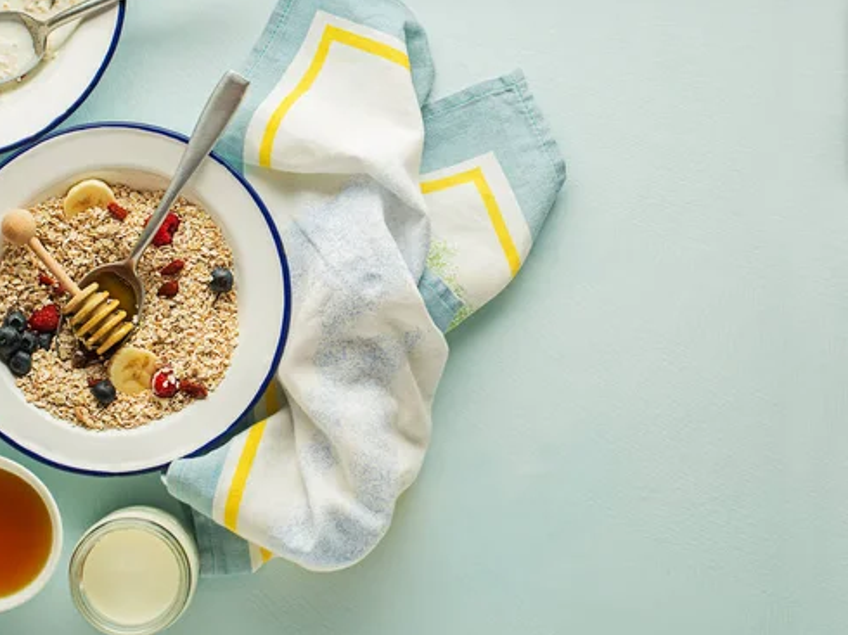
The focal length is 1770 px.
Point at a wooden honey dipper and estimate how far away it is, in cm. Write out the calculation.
Pixel: (85, 301)
Edges: (7, 213), (118, 341)
Apparent span = sqrt((118 - 7)**2 + (341 - 213)**2) = 169 px
Actual span ~ 10.4 cm
Depth = focal length * actual span / apparent span = 1770 * 10.4 / 169 = 108.9 cm
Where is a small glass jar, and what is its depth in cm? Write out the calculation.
Pixel: (177, 556)
Edges: (90, 623), (177, 521)
Apparent span = sqrt((177 - 90)**2 + (623 - 521)**2) = 134 px
Actual span ~ 8.1 cm
Depth = focal length * actual span / apparent span = 1770 * 8.1 / 134 = 107.0 cm
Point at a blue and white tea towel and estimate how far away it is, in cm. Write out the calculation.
Pixel: (364, 263)
Edges: (301, 564), (405, 9)
Apparent span = sqrt((405 - 301)**2 + (564 - 9)**2) = 565 px
Actual span ~ 35.4 cm
Depth = focal length * actual span / apparent span = 1770 * 35.4 / 565 = 110.9 cm
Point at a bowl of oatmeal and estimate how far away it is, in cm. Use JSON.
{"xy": [175, 319], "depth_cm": 109.5}
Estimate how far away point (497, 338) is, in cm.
114.4
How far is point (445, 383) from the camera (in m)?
1.141
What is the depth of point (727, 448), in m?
1.154
